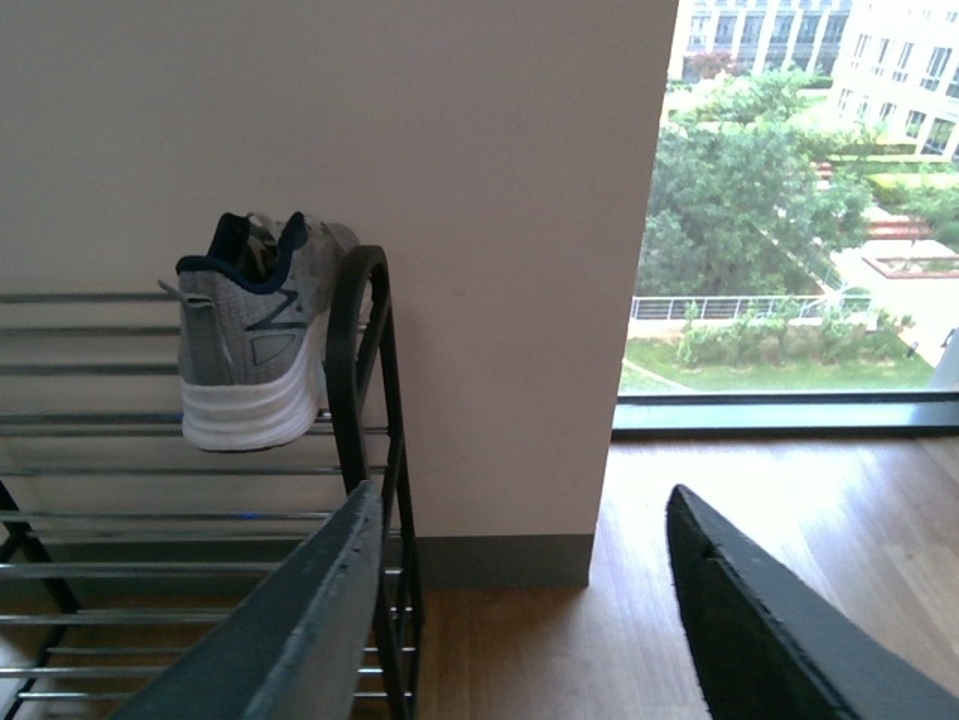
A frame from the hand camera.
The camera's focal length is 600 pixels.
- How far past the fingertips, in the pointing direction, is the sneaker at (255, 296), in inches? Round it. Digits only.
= 9
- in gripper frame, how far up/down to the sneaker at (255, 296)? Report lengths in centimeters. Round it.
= 6 down
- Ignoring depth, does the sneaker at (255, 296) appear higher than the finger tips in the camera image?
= yes
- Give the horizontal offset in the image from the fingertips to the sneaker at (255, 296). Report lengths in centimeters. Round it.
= 13 left
